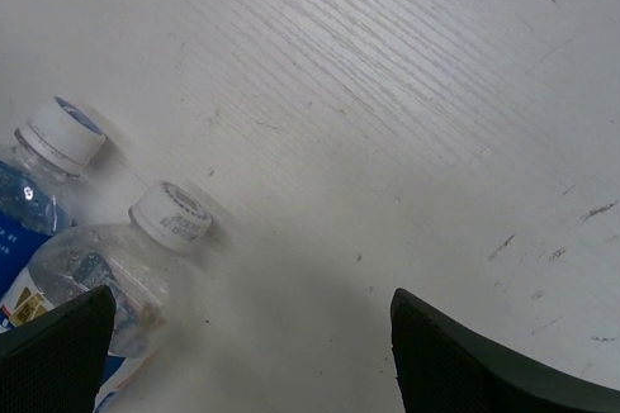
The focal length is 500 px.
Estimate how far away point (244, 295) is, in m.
0.247
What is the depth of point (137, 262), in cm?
24.4
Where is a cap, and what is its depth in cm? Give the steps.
Pixel: (167, 213)
Edges: (144, 193), (198, 240)
Span in the image = sqrt((198 - 144)^2 + (240 - 193)^2) = 72 px
Physical span ≈ 2.9 cm
Depth = focal length * physical span / span in the image = 500 * 2.9 / 72 = 20.1 cm
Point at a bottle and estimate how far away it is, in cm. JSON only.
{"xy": [135, 257], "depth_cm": 24.1}
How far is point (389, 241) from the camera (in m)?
0.234
